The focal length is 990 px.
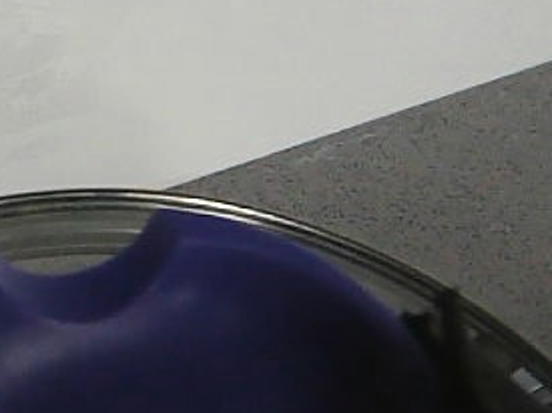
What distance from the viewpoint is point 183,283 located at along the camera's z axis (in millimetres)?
113

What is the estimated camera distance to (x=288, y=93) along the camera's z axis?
505mm

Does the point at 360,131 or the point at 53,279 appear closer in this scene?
the point at 53,279

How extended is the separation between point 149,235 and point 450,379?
0.122 ft

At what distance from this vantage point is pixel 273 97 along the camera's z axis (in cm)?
49.8

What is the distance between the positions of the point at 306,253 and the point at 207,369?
0.060 feet

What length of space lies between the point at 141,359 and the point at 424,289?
10.8cm

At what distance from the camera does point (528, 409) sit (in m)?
0.104

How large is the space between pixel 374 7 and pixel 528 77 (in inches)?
5.81

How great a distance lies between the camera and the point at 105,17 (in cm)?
40.6

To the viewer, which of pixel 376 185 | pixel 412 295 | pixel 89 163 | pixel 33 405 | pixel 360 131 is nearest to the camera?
pixel 33 405

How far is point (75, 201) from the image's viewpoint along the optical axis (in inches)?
8.49

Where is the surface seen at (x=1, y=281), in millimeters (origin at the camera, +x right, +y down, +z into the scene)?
(-30, 8, 108)

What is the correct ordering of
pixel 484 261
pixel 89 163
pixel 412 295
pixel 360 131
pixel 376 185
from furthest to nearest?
pixel 360 131 → pixel 376 185 → pixel 484 261 → pixel 89 163 → pixel 412 295

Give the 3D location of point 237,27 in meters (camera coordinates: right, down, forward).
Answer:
(-0.017, -0.084, 0.458)

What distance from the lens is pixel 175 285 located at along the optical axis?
113 millimetres

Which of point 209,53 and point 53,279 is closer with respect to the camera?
point 53,279

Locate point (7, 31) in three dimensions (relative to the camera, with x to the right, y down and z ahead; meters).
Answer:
(-0.106, -0.069, 0.379)

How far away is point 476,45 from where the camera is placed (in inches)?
23.19

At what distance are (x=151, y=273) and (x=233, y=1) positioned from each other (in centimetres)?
34.9

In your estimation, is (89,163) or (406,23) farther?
(406,23)

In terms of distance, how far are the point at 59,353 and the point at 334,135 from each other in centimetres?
44.1

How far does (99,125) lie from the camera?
1.415 ft
